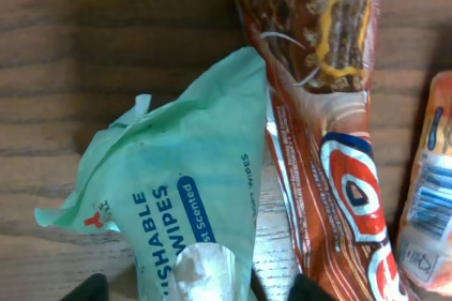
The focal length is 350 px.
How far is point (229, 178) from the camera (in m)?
0.093
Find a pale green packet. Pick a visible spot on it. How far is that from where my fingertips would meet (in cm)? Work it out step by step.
Where the fingertips would meet: at (193, 292), depth ≈ 9.5 cm
Pale green packet: at (167, 191), depth ≈ 9.0 cm
Ahead = object depth - fingertip depth = 9.0 - 9.5 = -0.5 cm
Right of the fingertips ≈ -0.7 cm
Down from the fingertips ≈ -2.8 cm
Straight-line distance = √(ahead² + right² + down²) = √((-0.5)² + (-0.7)² + (-2.8)²) = 2.9 cm
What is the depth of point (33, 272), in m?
0.141
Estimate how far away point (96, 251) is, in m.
0.138
